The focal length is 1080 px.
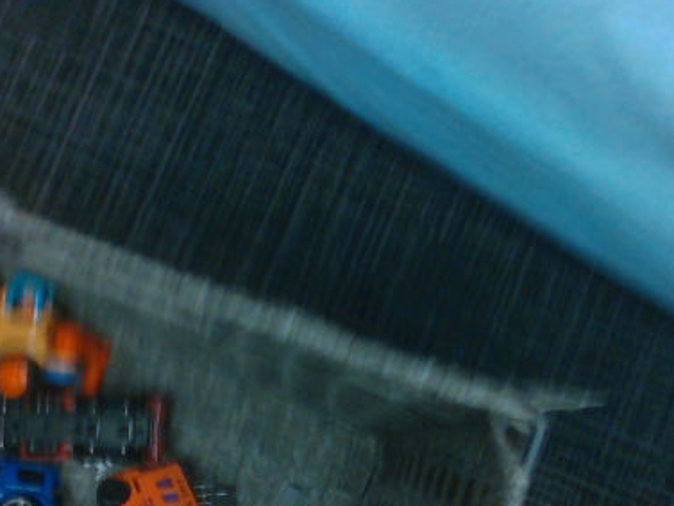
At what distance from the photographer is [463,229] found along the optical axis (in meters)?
0.623

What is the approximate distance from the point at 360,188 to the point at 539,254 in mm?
110

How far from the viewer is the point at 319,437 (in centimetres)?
55.8

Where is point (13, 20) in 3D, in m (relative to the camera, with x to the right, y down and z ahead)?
(-0.181, -0.129, 0.619)

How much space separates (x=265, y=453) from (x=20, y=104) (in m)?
0.240

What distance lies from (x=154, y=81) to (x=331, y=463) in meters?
0.238

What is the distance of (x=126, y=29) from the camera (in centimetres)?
62.3

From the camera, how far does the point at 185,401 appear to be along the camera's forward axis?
0.553 metres

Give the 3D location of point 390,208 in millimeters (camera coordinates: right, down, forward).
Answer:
(31, -26, 622)

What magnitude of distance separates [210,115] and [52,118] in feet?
0.287

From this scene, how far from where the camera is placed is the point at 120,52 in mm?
621

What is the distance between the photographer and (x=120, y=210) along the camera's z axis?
2.006ft

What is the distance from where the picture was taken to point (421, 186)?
62.4cm

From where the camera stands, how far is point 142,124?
61.8 cm

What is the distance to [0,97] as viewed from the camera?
2.014ft

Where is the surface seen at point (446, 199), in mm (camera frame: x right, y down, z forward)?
(63, -31, 624)
